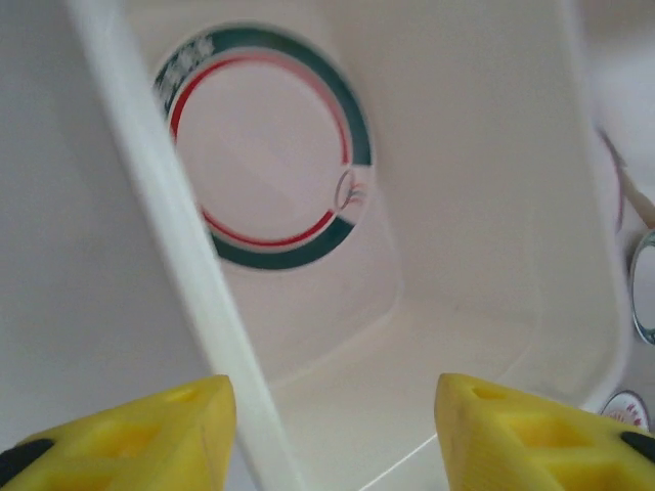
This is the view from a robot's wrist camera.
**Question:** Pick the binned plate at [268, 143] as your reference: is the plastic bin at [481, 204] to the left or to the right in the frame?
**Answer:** Right.

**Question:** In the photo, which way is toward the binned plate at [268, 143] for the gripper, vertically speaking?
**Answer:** Up.

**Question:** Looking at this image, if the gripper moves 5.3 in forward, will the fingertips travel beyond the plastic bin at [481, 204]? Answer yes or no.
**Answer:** No.

